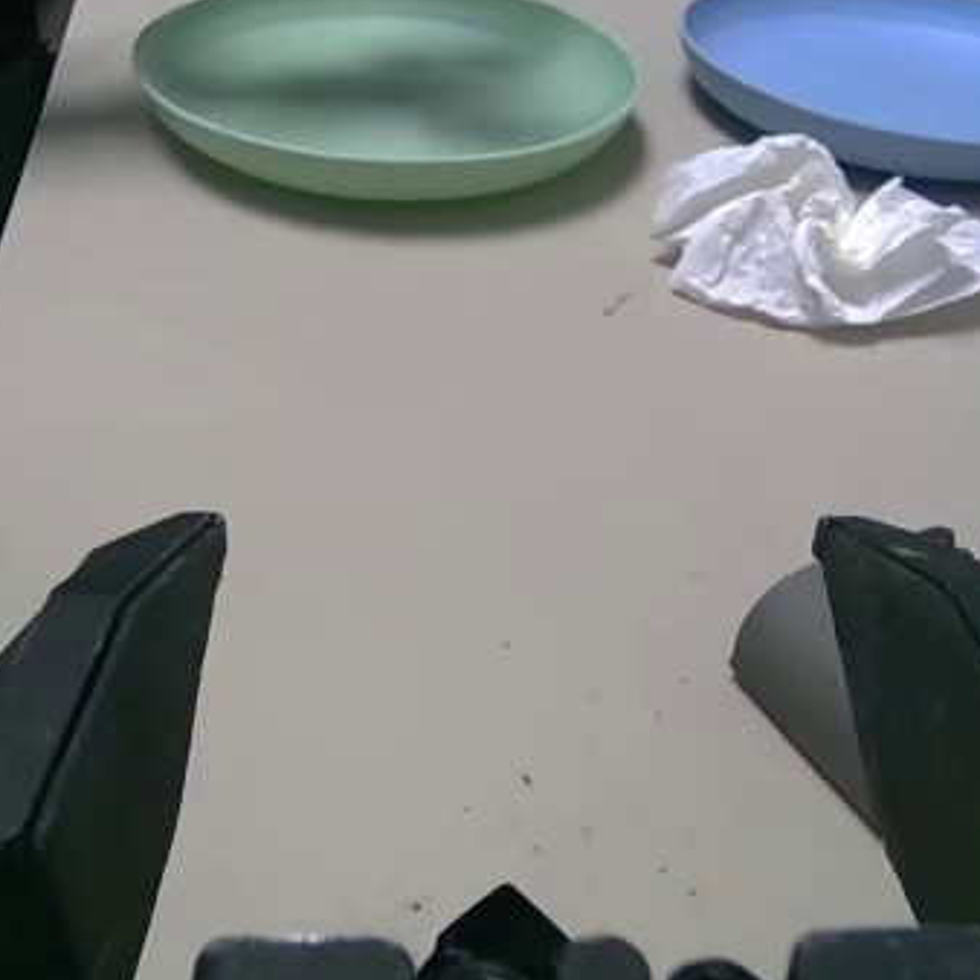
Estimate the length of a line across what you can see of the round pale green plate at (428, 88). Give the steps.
True size ~ 18.3 cm
Opposite edges: (146, 88), (636, 88)
Size in the image = 636 - 146 = 490 px
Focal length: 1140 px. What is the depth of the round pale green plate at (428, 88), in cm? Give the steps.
Depth = focal length * true size / size in the image = 1140 * 18.3 / 490 = 42.6 cm
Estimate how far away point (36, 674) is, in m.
0.090
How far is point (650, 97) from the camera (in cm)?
46.6
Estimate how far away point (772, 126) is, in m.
0.426
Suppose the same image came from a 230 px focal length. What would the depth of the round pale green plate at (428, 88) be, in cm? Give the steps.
Depth = focal length * true size / size in the image = 230 * 18.3 / 490 = 8.6 cm
